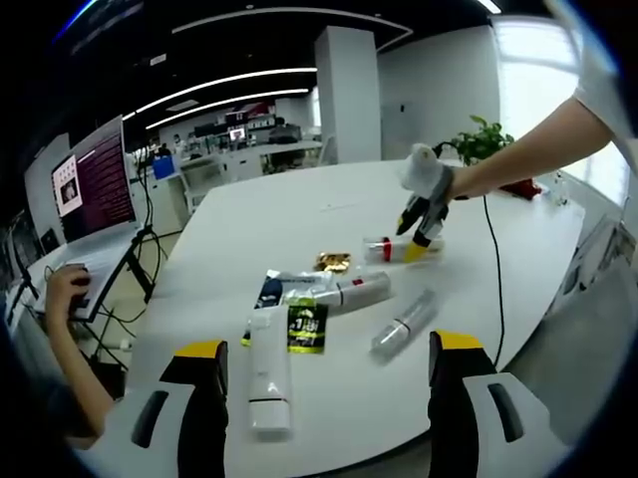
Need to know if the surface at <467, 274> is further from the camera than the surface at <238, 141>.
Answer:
No
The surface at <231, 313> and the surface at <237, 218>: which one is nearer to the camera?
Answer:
The surface at <231, 313>
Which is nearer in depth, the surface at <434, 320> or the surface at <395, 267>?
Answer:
The surface at <434, 320>
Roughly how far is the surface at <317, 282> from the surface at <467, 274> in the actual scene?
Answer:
Approximately 0.289 m
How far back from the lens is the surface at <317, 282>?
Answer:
Approximately 0.361 m
